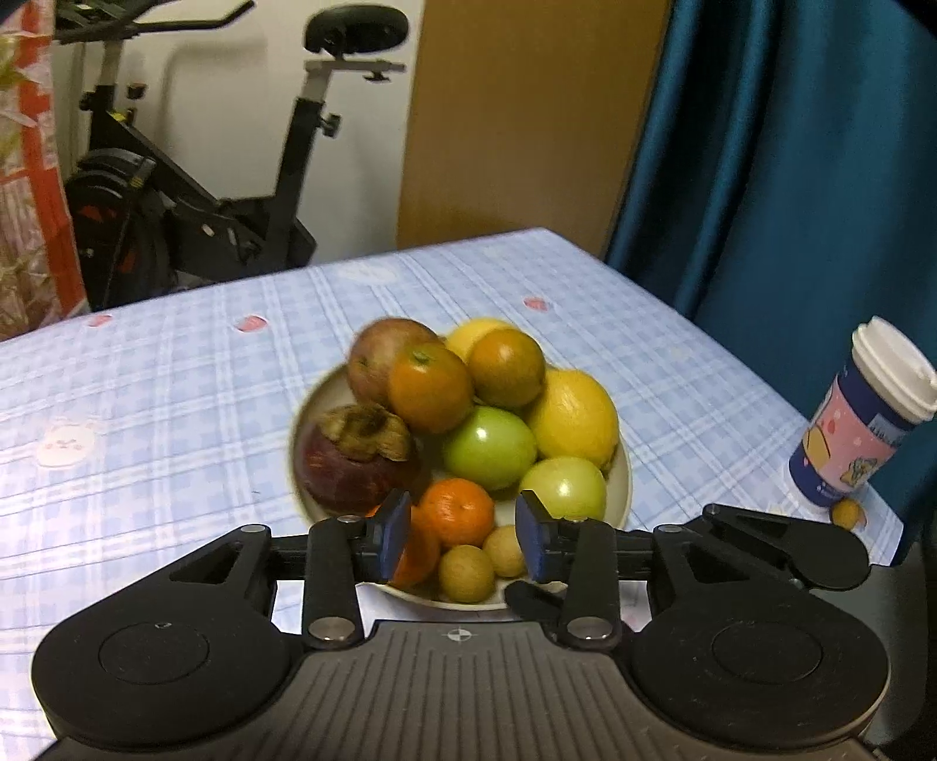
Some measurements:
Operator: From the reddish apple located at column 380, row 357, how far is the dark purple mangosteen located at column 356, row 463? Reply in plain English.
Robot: Estimated: 72mm.
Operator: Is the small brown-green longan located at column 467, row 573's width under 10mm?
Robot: No.
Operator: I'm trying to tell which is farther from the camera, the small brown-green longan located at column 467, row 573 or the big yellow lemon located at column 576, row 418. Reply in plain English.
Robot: My answer is the big yellow lemon.
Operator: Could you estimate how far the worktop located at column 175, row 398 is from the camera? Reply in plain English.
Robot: It's roughly 264mm from the lens.
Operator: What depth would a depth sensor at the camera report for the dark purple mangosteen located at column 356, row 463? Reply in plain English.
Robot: That's 187mm.
